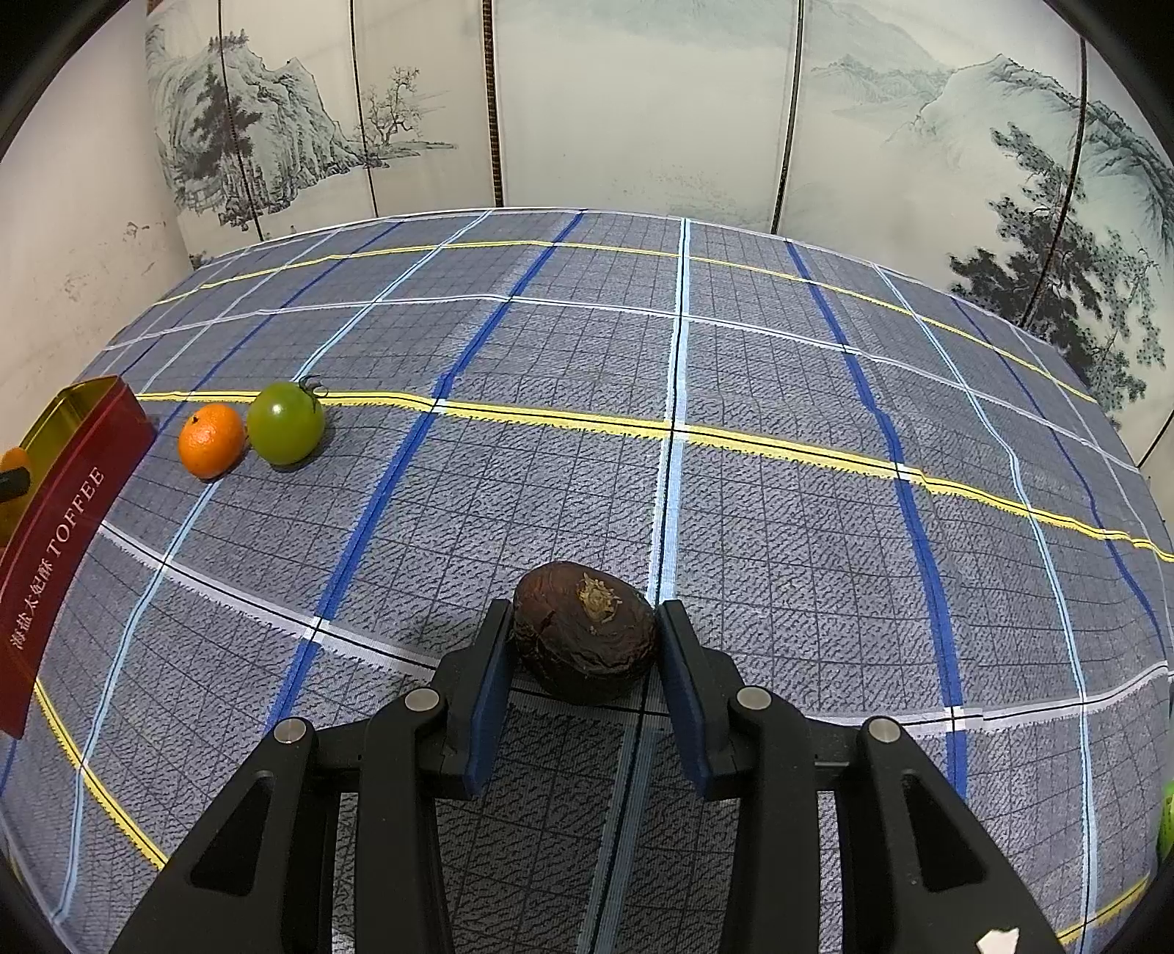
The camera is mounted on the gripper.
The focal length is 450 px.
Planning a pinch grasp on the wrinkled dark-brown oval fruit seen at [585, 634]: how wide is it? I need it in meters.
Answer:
That'd be about 0.034 meters.
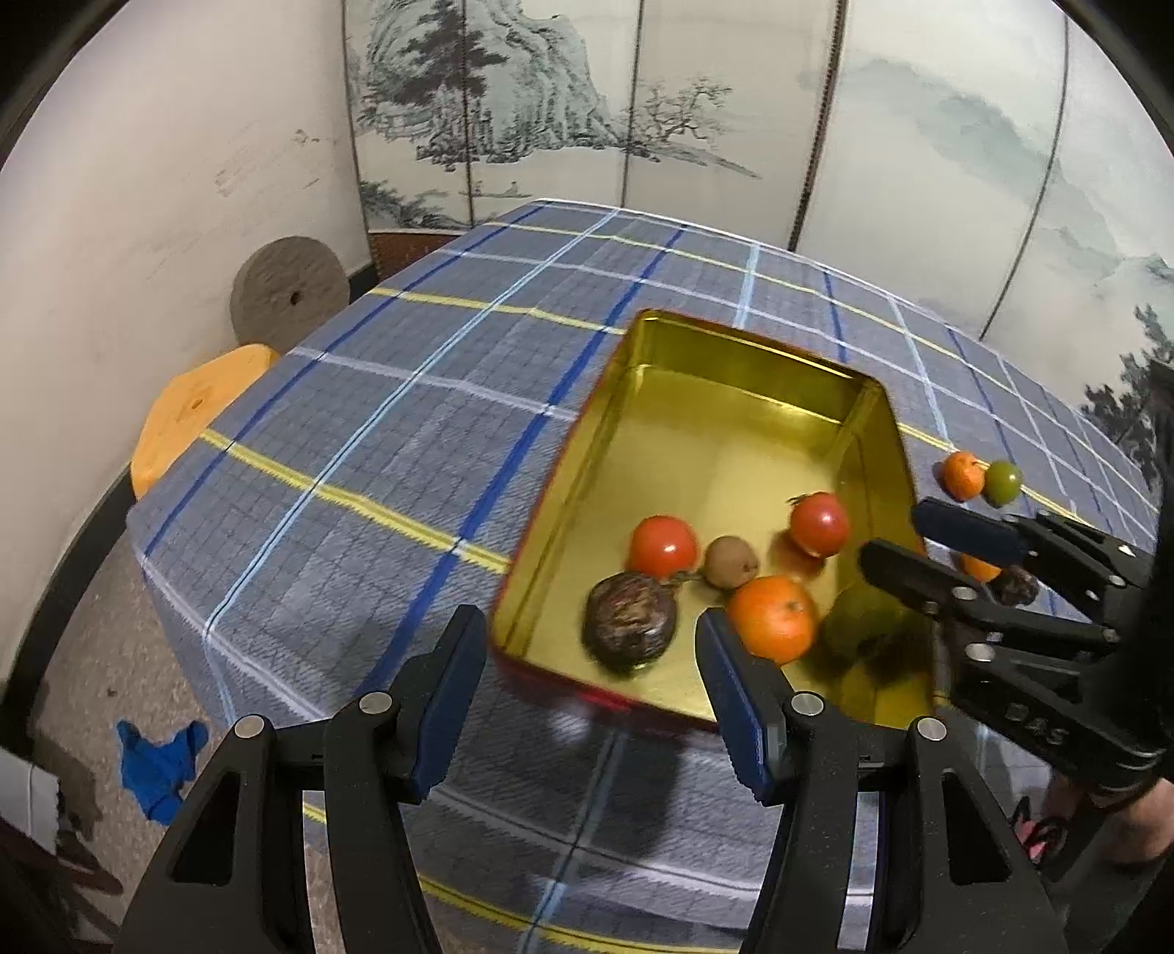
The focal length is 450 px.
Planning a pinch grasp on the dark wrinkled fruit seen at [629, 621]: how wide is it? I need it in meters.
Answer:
That'd be about 0.036 meters.
